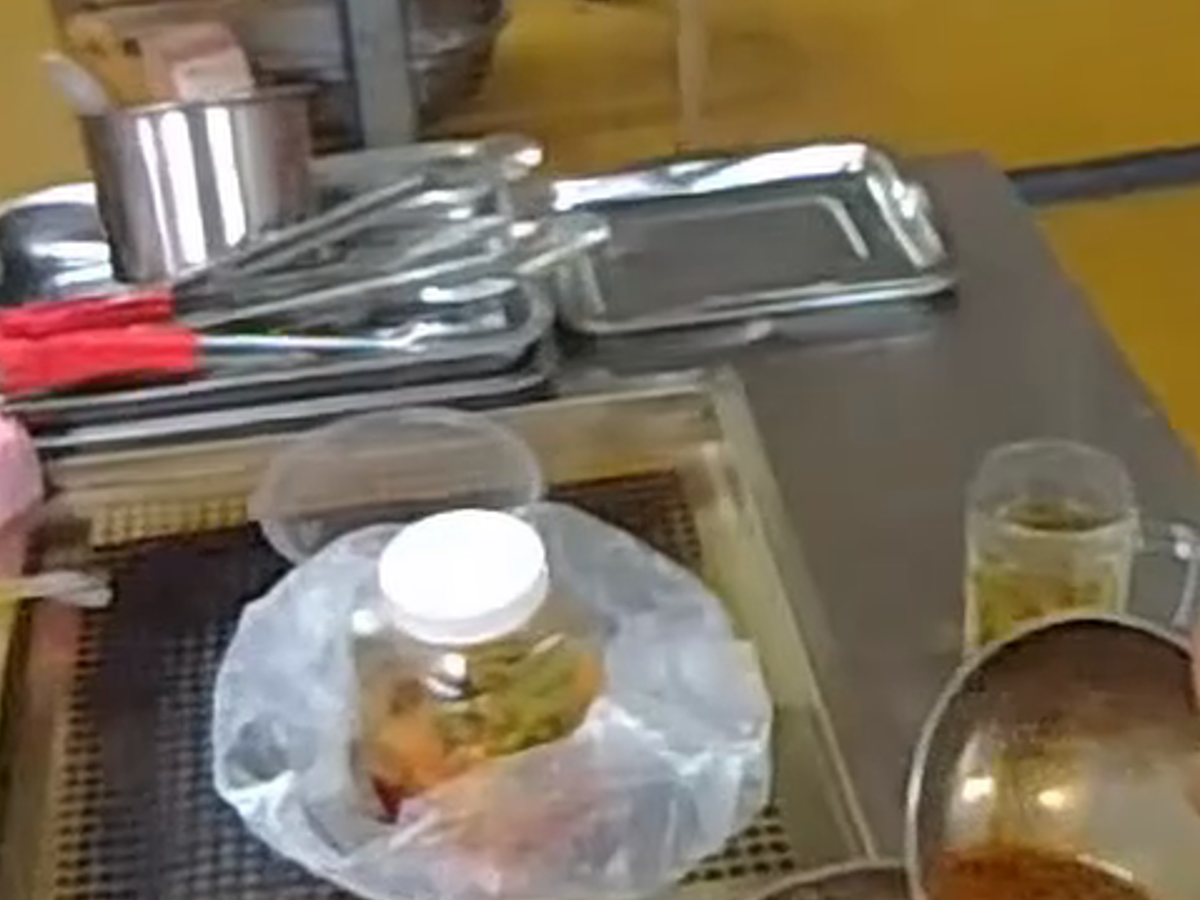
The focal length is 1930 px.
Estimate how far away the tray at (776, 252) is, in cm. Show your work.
Edge pixels: (556, 285), (944, 240)
True size ≈ 25.1 cm
Apparent size = sqrt((944 - 556)^2 + (285 - 240)^2) = 391 px
Depth = focal length * true size / apparent size = 1930 * 25.1 / 391 = 123.9 cm
